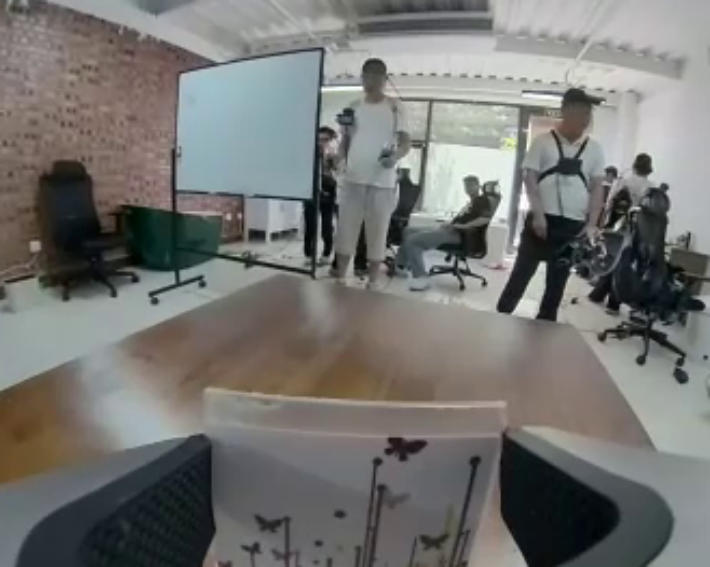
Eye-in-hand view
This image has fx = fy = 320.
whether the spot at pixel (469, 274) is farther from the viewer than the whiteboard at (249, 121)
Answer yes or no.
yes

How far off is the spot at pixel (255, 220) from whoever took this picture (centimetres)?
491.7 cm

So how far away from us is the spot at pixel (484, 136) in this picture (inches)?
188.4 in

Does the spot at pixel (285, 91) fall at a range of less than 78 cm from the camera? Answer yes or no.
no

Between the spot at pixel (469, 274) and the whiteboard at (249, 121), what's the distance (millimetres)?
2752 mm

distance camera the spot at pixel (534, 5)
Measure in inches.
95.2 in

